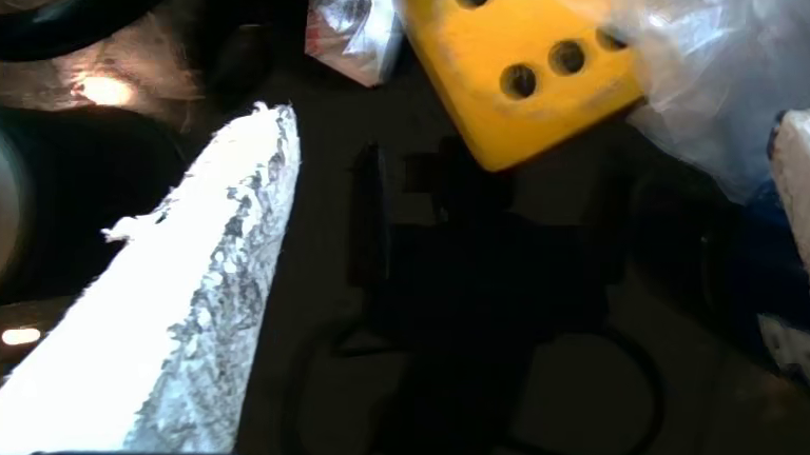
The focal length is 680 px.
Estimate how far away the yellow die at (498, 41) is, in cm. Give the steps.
Actual size ≈ 3.5 cm
Endpoints: (430, 80), (566, 3)
Size in pixels = √((566 − 430)² + (80 − 3)²) = 156 px
Depth = focal length × actual size ÷ size in pixels = 680 × 3.5 ÷ 156 = 15.3 cm
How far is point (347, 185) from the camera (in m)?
0.199
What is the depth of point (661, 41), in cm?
14.9
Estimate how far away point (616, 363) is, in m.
0.199
